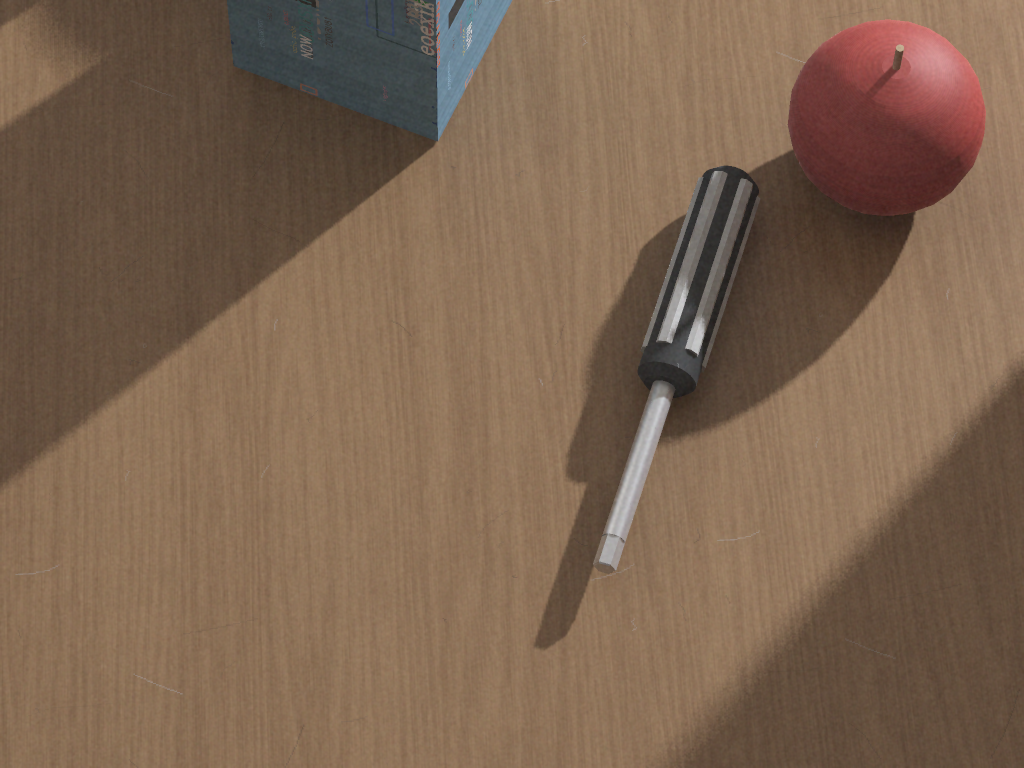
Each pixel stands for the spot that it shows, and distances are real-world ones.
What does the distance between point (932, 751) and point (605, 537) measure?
0.375ft

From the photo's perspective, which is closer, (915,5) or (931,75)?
(931,75)

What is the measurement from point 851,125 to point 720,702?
0.181 meters

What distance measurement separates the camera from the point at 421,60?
1.073m

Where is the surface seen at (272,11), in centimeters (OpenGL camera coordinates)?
(-7.5, 11.6, -108.5)

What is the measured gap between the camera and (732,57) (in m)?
1.128

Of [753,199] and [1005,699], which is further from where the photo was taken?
[753,199]

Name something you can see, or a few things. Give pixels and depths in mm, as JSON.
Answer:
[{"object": "screwdriver", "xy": [683, 327], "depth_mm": 1056}]

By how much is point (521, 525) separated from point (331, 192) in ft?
0.434

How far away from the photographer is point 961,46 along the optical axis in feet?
3.711

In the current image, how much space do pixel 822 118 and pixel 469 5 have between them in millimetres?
116

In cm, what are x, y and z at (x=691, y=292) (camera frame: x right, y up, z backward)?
(5.5, 2.8, -106.2)

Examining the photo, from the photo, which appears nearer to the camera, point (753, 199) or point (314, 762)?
point (314, 762)

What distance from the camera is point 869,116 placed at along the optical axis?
1.055 meters

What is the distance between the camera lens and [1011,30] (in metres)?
1.134

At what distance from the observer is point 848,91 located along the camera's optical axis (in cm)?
105.8

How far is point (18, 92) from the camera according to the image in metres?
1.118

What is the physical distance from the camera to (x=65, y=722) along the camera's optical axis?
1011 mm
